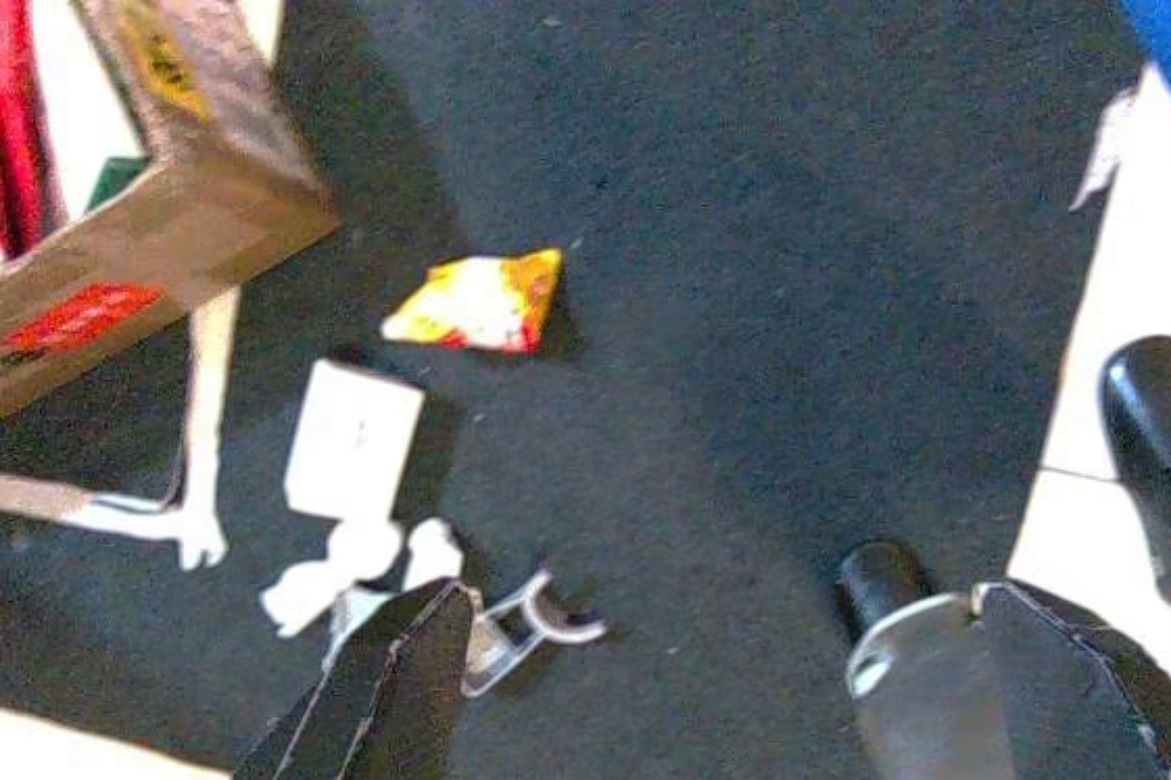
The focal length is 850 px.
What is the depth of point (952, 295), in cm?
59.1
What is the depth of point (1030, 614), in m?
0.096
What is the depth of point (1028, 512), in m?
0.600
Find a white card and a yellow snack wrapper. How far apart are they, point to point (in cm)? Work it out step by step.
White card: at (360, 416), depth ≈ 59.1 cm
Yellow snack wrapper: at (489, 303), depth ≈ 58.7 cm
Offset across the image ≈ 12.0 cm
Depth offset = 59.1 - 58.7 = 0.4 cm
Total distance = √(offset across the image² + depth offset²) = √(12.0² + 0.4²) = 12.0 cm
